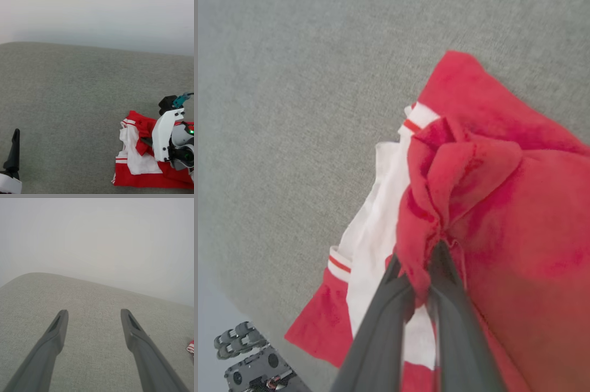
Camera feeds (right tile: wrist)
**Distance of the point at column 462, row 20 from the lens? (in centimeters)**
15.3 centimeters

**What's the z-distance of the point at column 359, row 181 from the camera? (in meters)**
0.170 meters

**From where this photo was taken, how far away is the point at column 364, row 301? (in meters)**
0.137 meters

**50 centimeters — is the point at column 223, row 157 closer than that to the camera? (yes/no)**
Yes

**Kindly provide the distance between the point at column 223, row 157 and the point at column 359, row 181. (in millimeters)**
138 millimeters

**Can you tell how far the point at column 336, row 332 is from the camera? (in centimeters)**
15.6 centimeters

